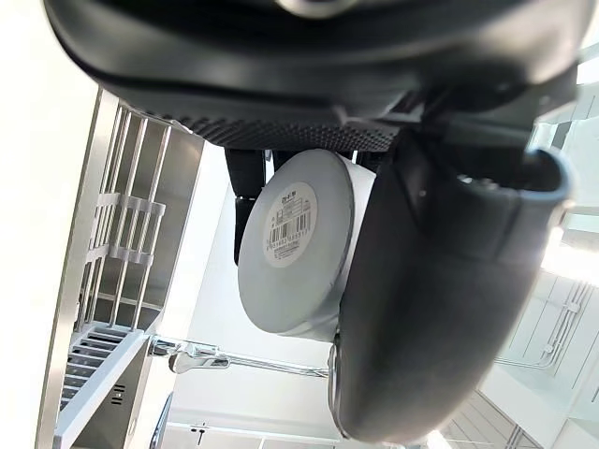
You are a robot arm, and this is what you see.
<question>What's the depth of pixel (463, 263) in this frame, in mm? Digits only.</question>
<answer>45</answer>
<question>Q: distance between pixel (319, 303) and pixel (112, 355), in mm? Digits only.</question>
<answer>435</answer>
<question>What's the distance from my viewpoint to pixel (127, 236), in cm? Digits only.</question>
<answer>41</answer>
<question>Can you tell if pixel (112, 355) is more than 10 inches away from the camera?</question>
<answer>Yes.</answer>
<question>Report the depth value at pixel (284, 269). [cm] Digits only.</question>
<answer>9</answer>
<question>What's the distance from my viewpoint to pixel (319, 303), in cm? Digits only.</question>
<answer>7</answer>
